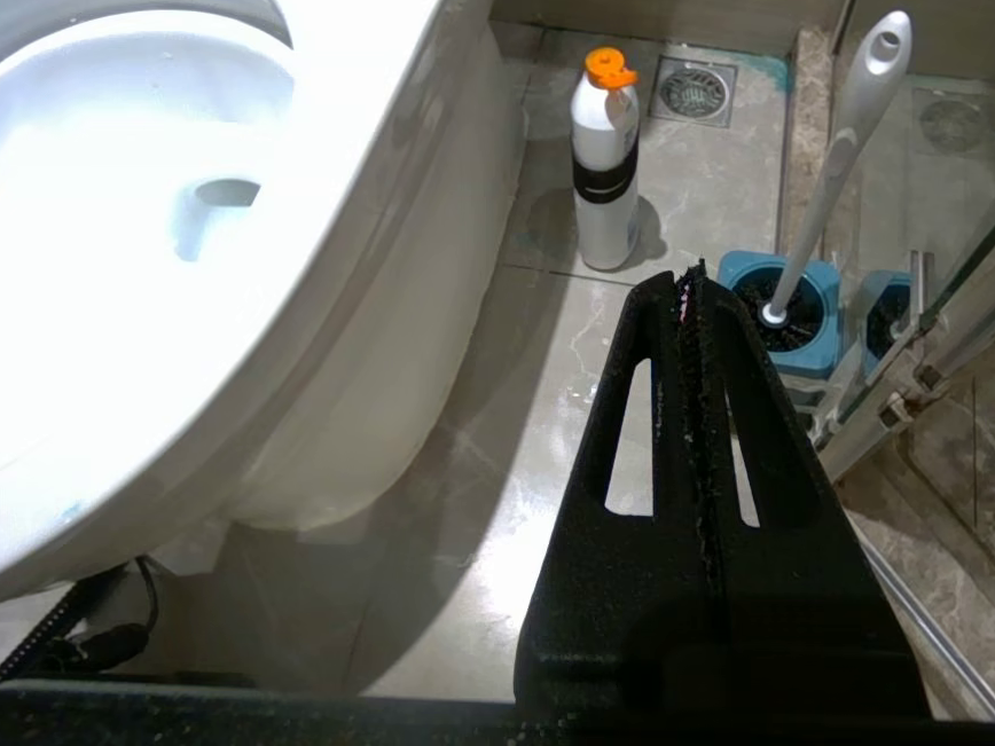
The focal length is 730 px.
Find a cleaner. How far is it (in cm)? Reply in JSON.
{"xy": [604, 166], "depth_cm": 63.6}
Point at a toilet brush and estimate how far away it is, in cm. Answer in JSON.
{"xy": [845, 138], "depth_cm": 39.5}
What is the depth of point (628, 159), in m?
0.646
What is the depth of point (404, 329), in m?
0.629
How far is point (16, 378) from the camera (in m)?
0.461
